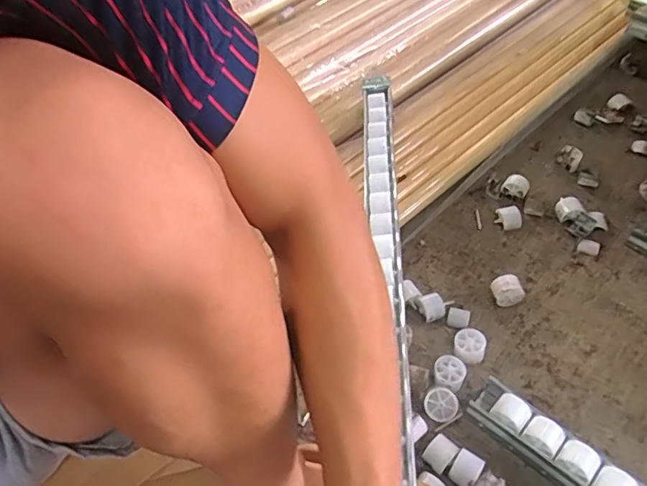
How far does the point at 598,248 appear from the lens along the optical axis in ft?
2.246

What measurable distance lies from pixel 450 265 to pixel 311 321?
1.394ft

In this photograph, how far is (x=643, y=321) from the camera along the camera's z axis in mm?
630

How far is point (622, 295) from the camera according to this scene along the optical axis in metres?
0.653

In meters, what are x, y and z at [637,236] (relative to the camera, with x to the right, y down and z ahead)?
(0.407, -0.008, 0.677)

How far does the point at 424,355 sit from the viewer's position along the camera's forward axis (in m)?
0.617

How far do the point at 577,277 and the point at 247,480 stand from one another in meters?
0.501

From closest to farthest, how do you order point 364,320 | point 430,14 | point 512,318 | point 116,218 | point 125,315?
point 116,218 < point 125,315 < point 364,320 < point 512,318 < point 430,14

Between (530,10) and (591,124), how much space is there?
1.089ft

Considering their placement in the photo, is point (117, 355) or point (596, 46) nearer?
point (117, 355)

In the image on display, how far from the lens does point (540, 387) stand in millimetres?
583

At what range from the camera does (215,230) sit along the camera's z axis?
0.215 m

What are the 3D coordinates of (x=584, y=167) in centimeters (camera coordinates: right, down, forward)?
(39.3, -11.4, 78.5)

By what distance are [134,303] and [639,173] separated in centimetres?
79.2

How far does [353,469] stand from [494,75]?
2.899 ft

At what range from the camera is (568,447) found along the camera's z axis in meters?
0.507

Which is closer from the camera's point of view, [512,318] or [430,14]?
[512,318]

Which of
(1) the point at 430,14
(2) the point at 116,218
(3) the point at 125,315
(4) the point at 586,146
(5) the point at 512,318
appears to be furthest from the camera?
(1) the point at 430,14

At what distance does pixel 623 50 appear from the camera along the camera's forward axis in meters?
0.902

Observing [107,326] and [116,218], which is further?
[107,326]

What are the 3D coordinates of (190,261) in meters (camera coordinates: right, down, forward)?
(-0.053, 0.007, 0.207)

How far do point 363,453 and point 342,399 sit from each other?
0.035m

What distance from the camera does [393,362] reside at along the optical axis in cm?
32.9
